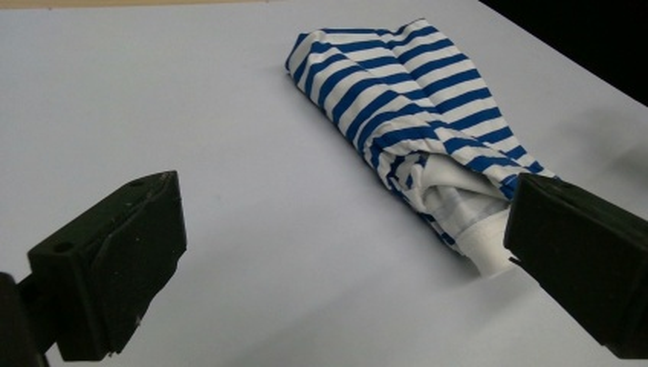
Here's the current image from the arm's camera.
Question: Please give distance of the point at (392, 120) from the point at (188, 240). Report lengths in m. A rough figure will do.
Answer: 0.14 m

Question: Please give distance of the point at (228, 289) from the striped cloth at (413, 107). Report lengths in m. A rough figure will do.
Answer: 0.16 m

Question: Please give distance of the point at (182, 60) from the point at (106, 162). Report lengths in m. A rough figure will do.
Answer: 0.12 m

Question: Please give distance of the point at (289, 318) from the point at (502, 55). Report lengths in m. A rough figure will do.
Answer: 0.43 m

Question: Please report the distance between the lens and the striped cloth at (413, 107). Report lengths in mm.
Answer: 215 mm

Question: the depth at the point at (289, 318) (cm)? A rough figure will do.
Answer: 16 cm

